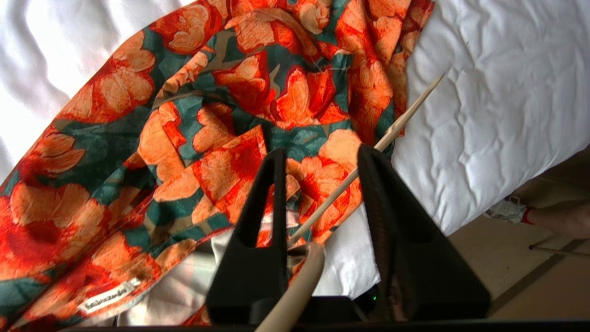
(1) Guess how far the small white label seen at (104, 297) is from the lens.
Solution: ~27.6 centimeters.
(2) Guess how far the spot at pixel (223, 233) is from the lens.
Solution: ~31.9 centimeters.
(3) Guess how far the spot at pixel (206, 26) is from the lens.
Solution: ~29.0 centimeters.
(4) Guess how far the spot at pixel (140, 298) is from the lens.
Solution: ~29.7 centimeters.
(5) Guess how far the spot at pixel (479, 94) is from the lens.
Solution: ~44.4 centimeters.
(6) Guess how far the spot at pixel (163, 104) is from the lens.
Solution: ~26.1 centimeters.
